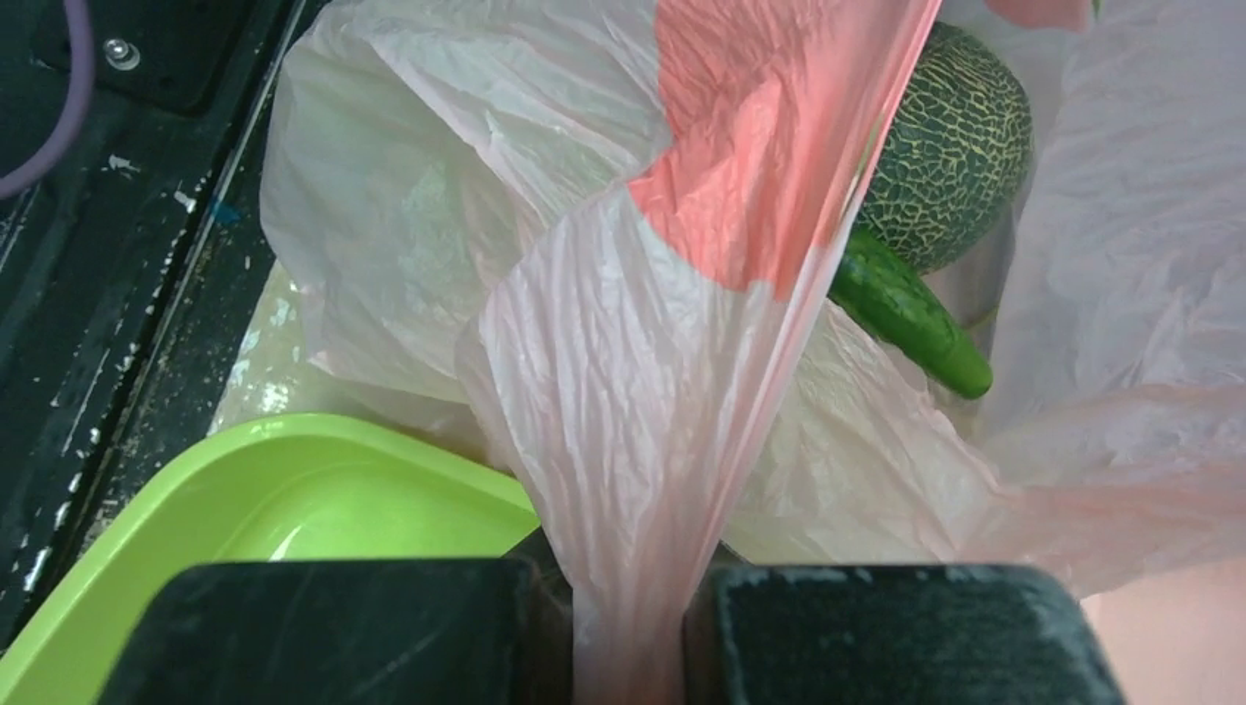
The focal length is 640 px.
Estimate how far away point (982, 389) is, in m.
0.249
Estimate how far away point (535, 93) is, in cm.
19.3
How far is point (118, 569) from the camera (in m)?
0.207
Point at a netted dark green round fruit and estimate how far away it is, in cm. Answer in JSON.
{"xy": [946, 140], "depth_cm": 24.4}
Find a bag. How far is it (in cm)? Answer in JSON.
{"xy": [691, 442], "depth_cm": 8.9}
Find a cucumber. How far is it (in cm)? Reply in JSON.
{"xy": [902, 312], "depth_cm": 24.6}
